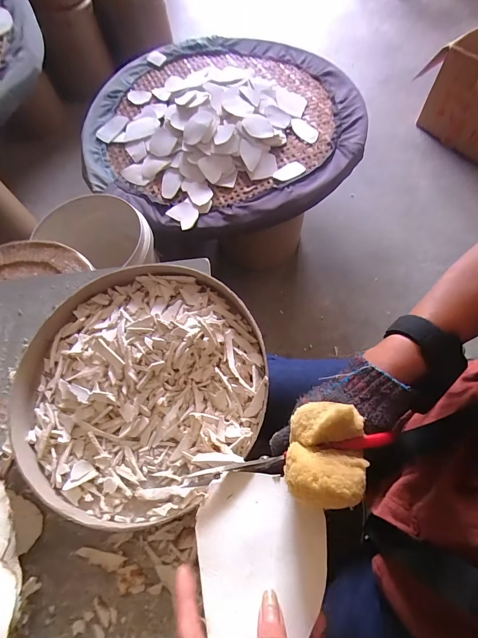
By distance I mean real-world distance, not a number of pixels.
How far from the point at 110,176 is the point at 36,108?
616 millimetres

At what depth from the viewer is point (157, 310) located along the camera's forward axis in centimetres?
42.7

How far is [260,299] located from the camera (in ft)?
3.373

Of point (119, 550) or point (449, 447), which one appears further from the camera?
point (119, 550)

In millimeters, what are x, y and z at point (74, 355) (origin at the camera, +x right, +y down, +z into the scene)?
(-204, 46, 391)

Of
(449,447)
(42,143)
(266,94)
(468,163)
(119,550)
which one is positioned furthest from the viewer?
(42,143)

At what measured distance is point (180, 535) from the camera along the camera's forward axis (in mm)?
337

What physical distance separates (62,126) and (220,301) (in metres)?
1.328

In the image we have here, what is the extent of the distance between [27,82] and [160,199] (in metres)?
0.380

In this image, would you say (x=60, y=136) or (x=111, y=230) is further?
(x=60, y=136)

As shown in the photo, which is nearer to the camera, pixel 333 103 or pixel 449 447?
pixel 449 447

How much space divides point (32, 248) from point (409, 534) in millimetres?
648

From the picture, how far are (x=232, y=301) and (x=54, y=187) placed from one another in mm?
1139

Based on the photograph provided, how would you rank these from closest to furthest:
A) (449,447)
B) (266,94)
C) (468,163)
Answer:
(449,447) → (266,94) → (468,163)

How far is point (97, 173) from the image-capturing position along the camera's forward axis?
918 mm

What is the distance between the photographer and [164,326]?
401 mm

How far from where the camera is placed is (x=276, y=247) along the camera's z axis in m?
1.062

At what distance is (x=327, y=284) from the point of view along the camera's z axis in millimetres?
1063

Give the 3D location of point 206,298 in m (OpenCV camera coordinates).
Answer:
(-0.044, -0.028, 0.425)

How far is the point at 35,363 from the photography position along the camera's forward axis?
0.416m

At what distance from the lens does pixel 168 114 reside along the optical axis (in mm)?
923

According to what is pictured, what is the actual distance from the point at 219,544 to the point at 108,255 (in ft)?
2.914

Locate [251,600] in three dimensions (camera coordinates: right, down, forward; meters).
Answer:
(0.009, 0.211, 0.236)
